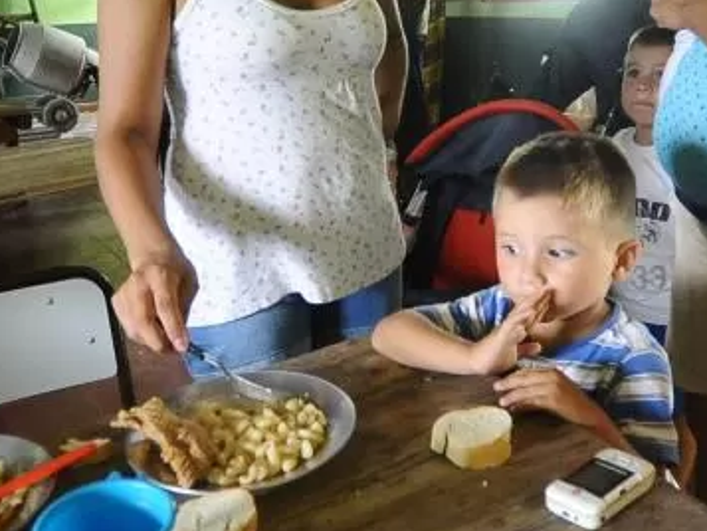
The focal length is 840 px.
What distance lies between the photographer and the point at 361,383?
4.34 feet

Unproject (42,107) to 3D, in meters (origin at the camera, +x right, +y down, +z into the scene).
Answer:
(-2.14, -1.09, 5.68)

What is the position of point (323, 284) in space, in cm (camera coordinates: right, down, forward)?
(-5, 3, 152)

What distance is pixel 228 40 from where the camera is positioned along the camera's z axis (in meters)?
1.36

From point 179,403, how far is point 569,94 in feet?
10.4

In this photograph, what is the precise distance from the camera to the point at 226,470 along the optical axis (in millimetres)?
1059

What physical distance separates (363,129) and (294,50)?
0.74 feet

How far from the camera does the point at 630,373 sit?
1385mm

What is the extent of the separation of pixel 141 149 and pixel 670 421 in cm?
98

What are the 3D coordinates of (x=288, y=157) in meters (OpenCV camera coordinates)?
(-0.11, -0.19, 1.45)

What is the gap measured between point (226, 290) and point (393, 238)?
1.20 feet

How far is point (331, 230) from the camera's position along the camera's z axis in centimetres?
152

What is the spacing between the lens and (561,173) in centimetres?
148

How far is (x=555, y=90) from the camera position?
4029 mm

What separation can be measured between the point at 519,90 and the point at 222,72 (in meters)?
4.24

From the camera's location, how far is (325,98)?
1469 mm

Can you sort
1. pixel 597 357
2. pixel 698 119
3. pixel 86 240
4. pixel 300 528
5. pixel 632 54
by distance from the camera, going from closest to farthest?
pixel 300 528
pixel 597 357
pixel 698 119
pixel 632 54
pixel 86 240

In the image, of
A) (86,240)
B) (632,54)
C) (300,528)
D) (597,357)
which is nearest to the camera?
(300,528)

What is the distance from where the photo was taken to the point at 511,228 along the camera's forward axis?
1.52 metres

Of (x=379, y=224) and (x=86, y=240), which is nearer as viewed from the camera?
(x=379, y=224)

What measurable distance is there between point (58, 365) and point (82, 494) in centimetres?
90

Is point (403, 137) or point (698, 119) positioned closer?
point (698, 119)

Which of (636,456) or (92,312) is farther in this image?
(92,312)
